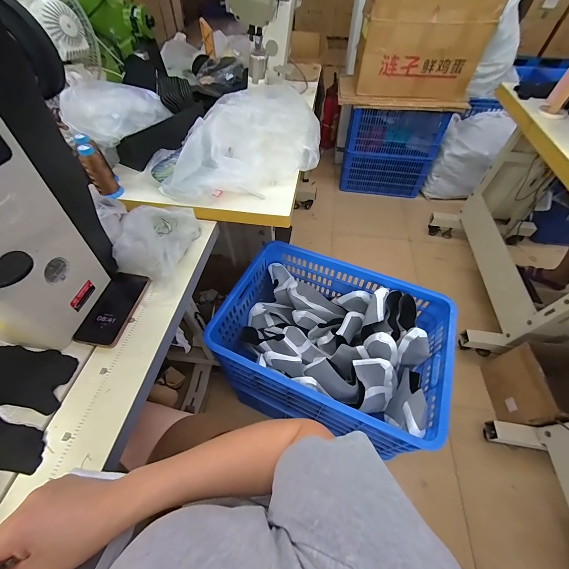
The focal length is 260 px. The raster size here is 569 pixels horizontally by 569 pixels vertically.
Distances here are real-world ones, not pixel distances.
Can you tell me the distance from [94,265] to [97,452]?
30.5 cm

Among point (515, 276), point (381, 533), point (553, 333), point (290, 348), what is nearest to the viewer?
point (381, 533)

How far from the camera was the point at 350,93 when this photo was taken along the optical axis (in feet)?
5.057

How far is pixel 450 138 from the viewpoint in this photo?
1677 millimetres

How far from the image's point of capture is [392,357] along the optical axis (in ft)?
2.388

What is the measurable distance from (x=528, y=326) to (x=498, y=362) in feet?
0.607

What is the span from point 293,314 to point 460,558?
955 mm

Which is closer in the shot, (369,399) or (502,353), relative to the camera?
(369,399)

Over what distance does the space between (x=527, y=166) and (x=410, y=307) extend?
1088mm

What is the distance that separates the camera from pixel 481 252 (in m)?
1.321

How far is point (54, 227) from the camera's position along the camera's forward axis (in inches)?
15.13

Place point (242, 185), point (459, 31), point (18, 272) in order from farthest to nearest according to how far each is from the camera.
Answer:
1. point (459, 31)
2. point (242, 185)
3. point (18, 272)

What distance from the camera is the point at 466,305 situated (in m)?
1.380

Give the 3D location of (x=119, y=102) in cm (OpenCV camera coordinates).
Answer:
(-43.8, -48.2, 69.8)

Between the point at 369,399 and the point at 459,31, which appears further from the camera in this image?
the point at 459,31

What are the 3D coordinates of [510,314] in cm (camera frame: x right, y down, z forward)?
(94.4, 12.6, 110.5)

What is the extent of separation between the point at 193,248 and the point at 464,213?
5.130ft

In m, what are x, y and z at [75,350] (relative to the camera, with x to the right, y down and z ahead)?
(-0.369, 0.116, 0.465)

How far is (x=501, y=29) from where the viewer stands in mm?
1524

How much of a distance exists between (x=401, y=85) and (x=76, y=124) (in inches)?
62.42

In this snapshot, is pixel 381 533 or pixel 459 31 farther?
pixel 459 31

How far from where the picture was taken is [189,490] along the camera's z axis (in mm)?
284

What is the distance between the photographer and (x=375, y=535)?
165 mm
